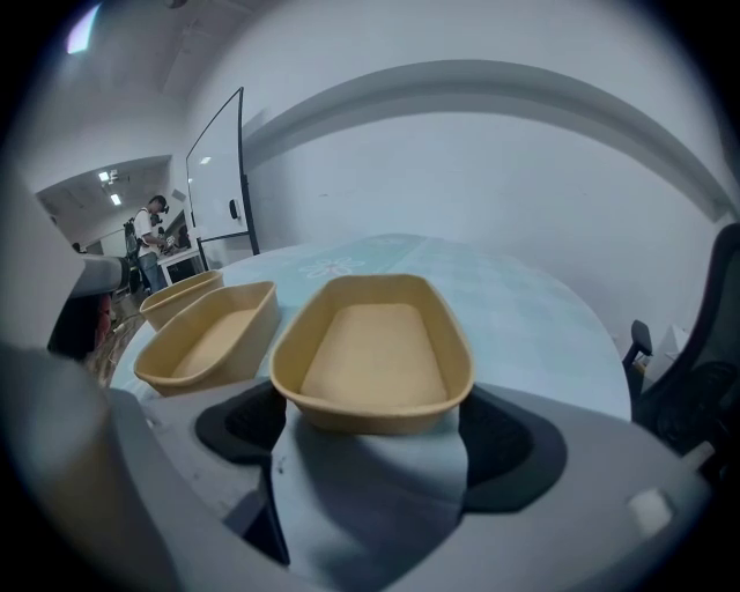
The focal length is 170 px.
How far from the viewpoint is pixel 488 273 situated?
34.4 centimetres

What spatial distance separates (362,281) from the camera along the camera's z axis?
158 mm

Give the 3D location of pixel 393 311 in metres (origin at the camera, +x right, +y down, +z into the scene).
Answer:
(0.020, 0.015, 0.157)

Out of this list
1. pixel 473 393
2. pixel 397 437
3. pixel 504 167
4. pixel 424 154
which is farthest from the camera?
pixel 424 154

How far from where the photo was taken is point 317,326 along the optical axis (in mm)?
127

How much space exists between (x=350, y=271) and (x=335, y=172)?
76.8cm

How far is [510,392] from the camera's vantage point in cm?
5.2

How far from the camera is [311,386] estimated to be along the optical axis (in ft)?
0.343

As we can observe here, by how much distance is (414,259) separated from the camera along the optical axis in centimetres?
44.5

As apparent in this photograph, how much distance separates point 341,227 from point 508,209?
0.834m

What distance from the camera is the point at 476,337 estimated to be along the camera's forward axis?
174mm

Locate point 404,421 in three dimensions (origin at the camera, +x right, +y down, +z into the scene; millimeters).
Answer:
(13, 52, 62)

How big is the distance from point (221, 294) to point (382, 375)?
9.61 inches

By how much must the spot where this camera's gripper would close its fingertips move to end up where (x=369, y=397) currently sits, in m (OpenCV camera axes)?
(0.005, 0.011, -0.006)

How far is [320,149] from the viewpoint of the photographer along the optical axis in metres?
0.795

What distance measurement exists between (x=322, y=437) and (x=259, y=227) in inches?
64.15

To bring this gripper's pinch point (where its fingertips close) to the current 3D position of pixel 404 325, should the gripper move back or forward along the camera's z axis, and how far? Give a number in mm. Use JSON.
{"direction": "forward", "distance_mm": 37}

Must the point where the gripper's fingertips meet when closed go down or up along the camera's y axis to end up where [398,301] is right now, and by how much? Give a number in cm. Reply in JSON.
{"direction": "up", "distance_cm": 4.7}

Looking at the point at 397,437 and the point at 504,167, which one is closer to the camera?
the point at 397,437

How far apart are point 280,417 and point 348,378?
0.166ft

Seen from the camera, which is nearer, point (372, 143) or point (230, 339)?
point (230, 339)

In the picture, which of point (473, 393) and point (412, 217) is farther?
point (412, 217)

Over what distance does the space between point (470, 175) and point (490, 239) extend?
29.1cm

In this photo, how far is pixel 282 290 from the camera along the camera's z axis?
305 mm

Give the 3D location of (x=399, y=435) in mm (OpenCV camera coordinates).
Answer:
(17, 87, 91)

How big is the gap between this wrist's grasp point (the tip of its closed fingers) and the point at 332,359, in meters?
0.026

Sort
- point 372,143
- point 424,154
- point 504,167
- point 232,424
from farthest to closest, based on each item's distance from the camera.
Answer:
point 372,143 > point 424,154 > point 504,167 > point 232,424
